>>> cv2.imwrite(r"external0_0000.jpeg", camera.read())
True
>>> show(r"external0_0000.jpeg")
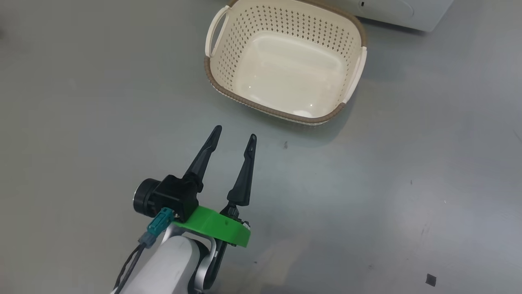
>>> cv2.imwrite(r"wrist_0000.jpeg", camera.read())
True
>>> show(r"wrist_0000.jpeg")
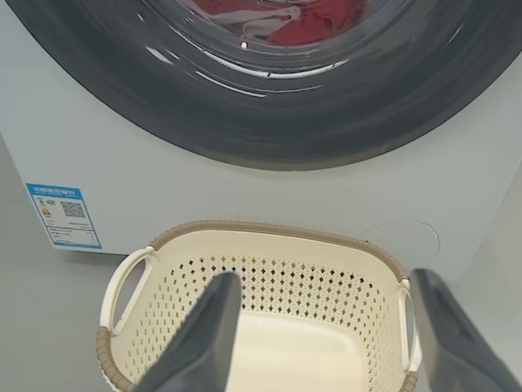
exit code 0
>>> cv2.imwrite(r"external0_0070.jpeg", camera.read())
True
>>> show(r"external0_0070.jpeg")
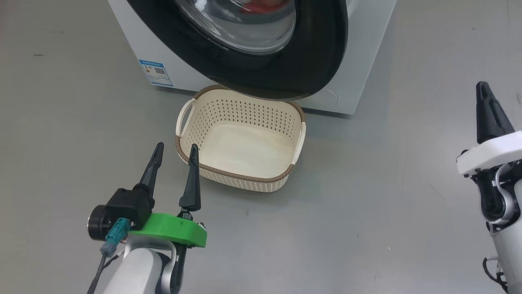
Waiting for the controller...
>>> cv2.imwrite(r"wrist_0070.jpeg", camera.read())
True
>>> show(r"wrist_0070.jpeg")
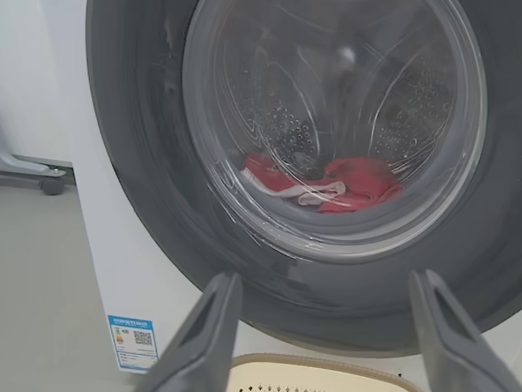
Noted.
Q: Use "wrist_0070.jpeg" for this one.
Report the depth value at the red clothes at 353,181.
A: Roughly 553 millimetres.
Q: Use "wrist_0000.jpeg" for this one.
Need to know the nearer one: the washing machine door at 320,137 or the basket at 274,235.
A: That would be the washing machine door.
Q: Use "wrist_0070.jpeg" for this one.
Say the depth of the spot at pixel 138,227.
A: Its depth is about 558 millimetres.
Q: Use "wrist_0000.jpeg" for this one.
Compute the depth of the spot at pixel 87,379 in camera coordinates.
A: Maybe 513 millimetres.
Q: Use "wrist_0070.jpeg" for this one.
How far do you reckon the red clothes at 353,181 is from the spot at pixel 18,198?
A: Estimated: 1116 millimetres.
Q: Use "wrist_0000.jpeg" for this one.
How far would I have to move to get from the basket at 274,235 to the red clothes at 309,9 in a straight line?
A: About 248 millimetres, straight-line.
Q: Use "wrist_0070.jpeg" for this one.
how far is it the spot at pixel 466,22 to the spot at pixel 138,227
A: It comes to 432 millimetres.
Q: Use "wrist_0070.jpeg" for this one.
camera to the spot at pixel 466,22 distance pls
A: It's roughly 397 millimetres from the lens.
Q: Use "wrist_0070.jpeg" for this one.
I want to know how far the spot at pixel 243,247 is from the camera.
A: 505 millimetres from the camera.
